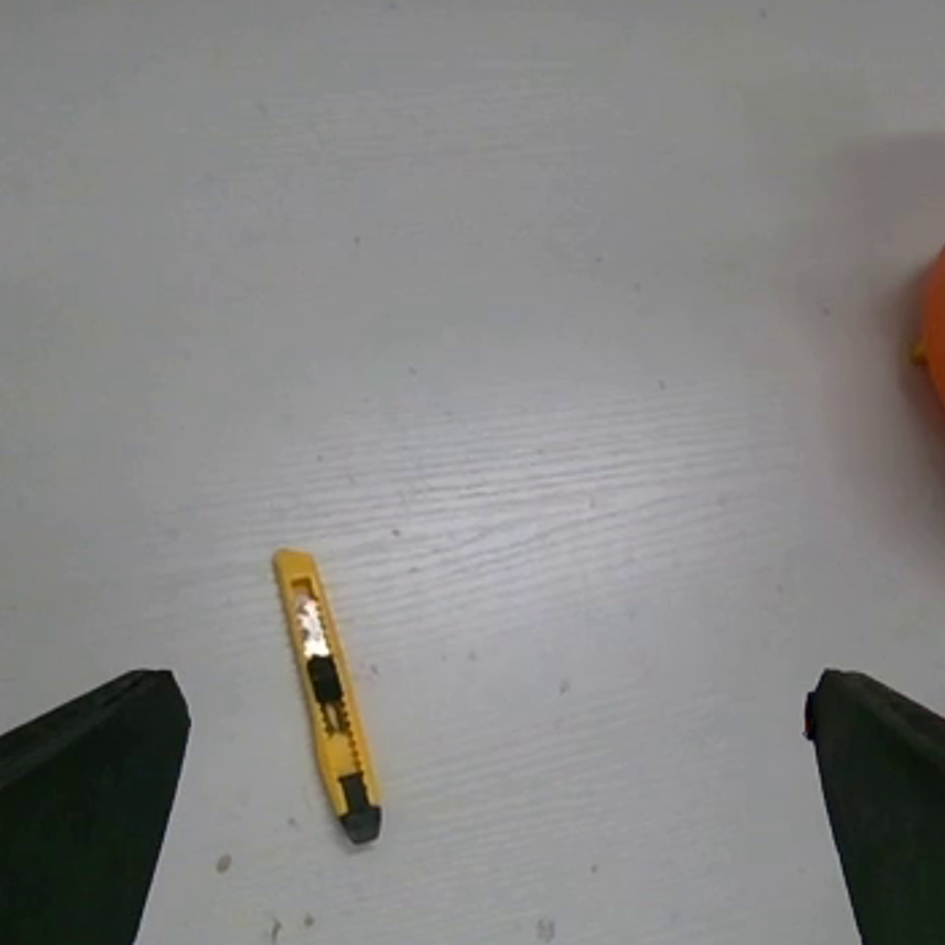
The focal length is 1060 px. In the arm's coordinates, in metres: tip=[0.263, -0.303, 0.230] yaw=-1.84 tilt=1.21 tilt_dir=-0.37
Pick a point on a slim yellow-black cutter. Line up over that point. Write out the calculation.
Slim yellow-black cutter: pixel (329, 695)
Going straight down, the gripper lands at: (359, 819)
Offset right in the picture ≈ -0.012 m
Offset up in the picture ≈ 0.039 m
Picture right, in the arm's axes = (cos(yaw), sin(yaw)) = (cos(-1.84), sin(-1.84)) = (-0.266, -0.964)
Picture up, in the arm's axes = (-sin(yaw), cos(yaw)) = (0.964, -0.266)
Move = offset right · picture right + offset up · picture up = -0.012 · (-0.266, -0.964) + 0.039 · (0.964, -0.266) = (0.041, 0.001) m
Goal = tip + move = (0.263, -0.303) + (0.041, 0.001) = (0.304, -0.302) m
Length of the move = √(0.041² + 0.001²) = 0.041 m
Already lined up (within 0.02 m)? 0.041 ≥ 0.02, so no
